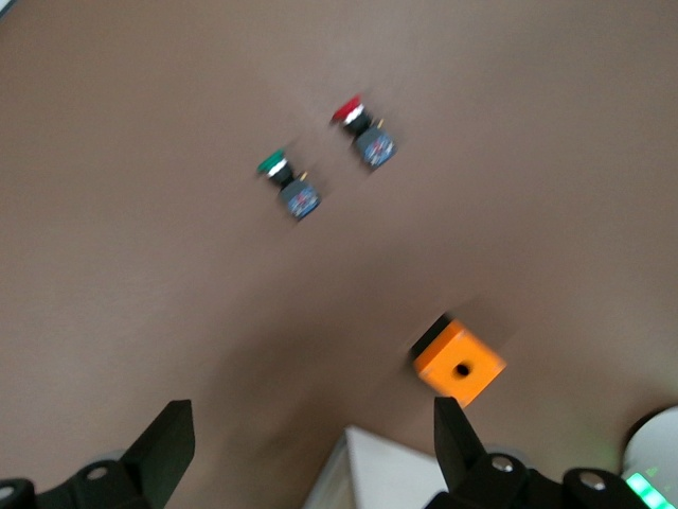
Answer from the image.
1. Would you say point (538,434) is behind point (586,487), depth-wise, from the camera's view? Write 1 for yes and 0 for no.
1
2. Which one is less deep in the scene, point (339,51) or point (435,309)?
point (339,51)
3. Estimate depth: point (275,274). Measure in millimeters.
522 millimetres
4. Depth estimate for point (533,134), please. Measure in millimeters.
497 millimetres
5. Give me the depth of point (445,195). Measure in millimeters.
510 millimetres
